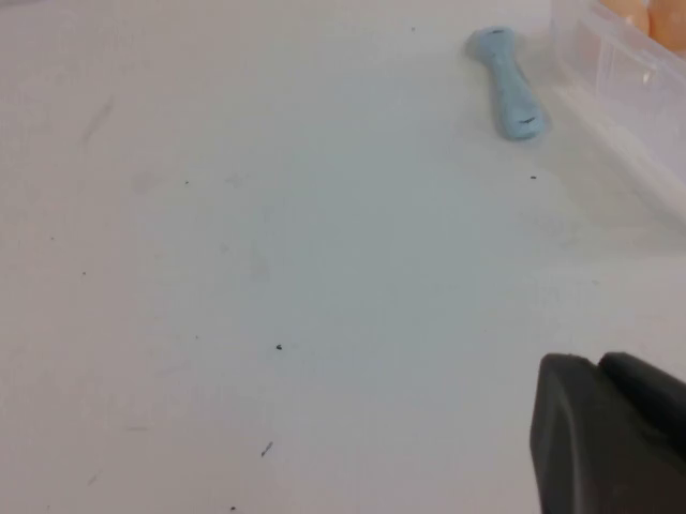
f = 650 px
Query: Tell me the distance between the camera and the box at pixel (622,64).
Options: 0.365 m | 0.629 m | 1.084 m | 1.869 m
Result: 0.365 m
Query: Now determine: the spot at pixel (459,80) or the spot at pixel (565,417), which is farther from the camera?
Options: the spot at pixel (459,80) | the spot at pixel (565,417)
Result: the spot at pixel (459,80)
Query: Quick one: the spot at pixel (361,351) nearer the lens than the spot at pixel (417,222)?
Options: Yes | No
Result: Yes
